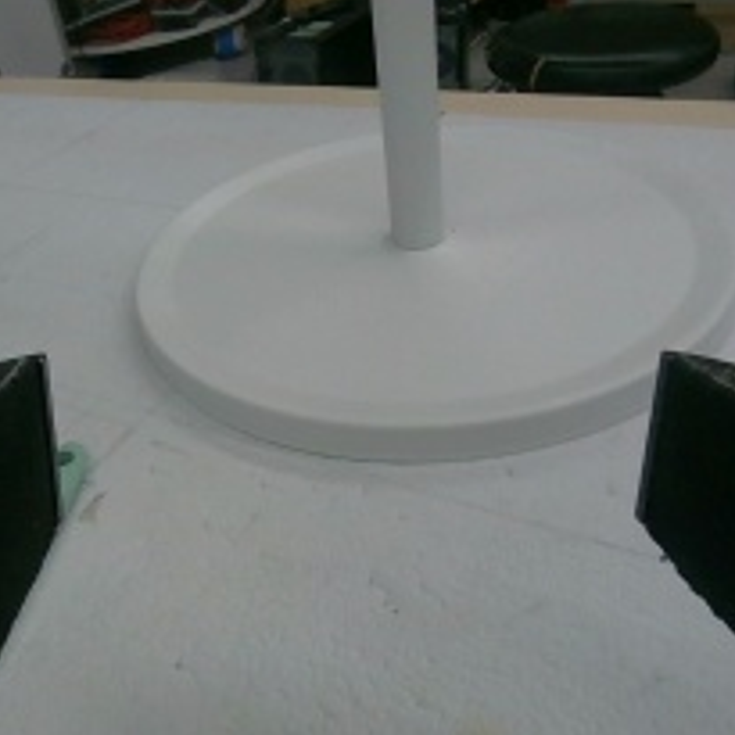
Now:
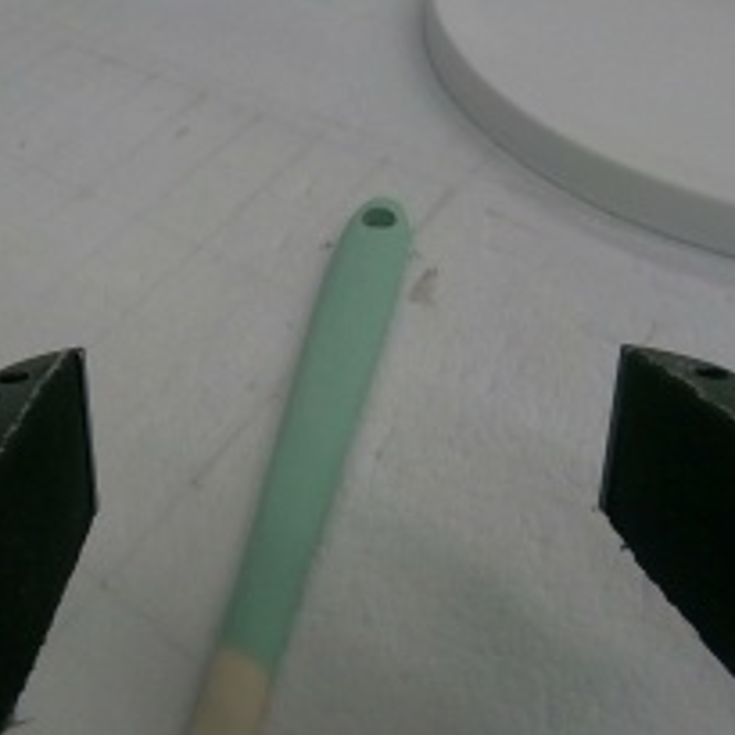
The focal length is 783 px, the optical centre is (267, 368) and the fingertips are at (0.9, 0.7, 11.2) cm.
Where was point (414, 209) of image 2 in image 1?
[100, 447]
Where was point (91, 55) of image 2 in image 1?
out of view
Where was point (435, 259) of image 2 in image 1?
[106, 485]
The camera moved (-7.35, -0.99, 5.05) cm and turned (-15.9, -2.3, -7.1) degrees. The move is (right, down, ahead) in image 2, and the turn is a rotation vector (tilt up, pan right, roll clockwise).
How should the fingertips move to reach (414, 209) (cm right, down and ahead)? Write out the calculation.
Match in image 1: (100, 447)
Lens distortion: small
Without the rotation = (100, 447) rotated by (15.9, 2.3, 7.1) degrees = (136, 209)
Shift in x = 136 - 414 = -278 px
Pixels from centre = 136 - 267 = -131 px
Depth = (focal length · move right - pixels from centre · move ahead) / shift = (783 · (-7.35) - (-131) · 5.05) / (-278) = (-5755.05 - (-661.55)) / (-278) = -5093.5 / (-278) = 18.3 cm
Right of the camera = (x - centre x) · depth / focal length = (414 - 267) · 18.3 / 783 = 3.4 cm
Down from the camera = (y - centre y) · depth / focal length = (209 - 368) · 18.3 / 783 = -3.7 cm
Offset = (right, down, depth) - fingertips = (3.4, -3.7, 18.3) - (0.9, 0.7, 11.2) = (2.5, -4.4, 7.1) cm
Between the fingers? no
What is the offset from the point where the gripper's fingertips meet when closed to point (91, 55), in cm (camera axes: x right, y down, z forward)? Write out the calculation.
Match in image 1: out of view, so can't triangulate
Depth ≈ 23.3 cm
Right of the camera = (x - centre x) · depth / focal length = (91 - 267) · 23.3 / 783 = -5.2 cm
Down from the camera = (y - centre y) · depth / focal length = (55 - 368) · 23.3 / 783 = -9.3 cm
Offset = (right, down, depth) - fingertips = (-5.2, -9.3, 23.3) - (0.9, 0.7, 11.2) = (-6.1, -10.0, 12.1) cm
Between the fingers? no
